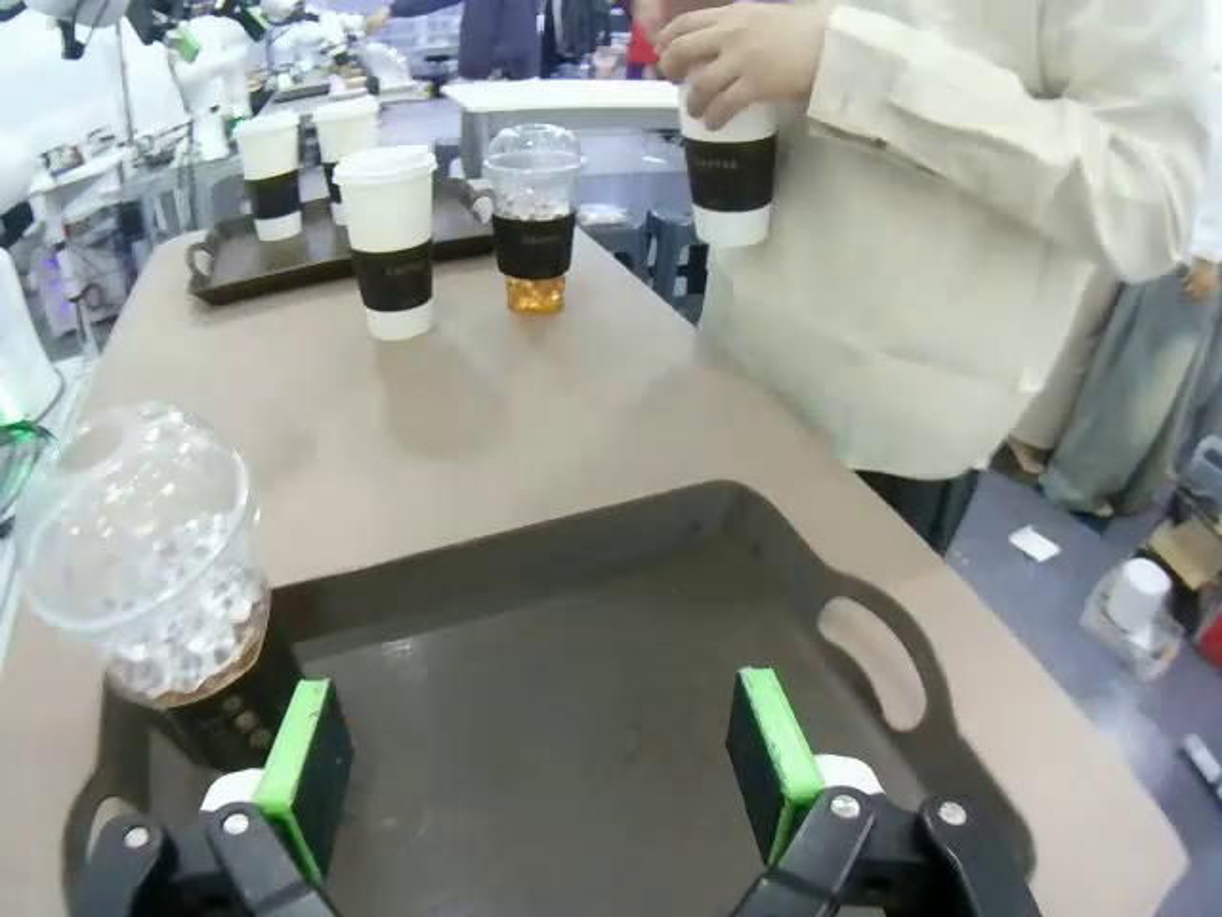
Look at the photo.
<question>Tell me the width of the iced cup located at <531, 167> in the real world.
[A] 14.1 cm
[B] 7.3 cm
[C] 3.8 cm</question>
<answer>B</answer>
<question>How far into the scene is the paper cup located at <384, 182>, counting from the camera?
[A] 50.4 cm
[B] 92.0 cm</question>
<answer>A</answer>
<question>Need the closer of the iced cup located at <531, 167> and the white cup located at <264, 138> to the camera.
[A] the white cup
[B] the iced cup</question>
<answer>B</answer>
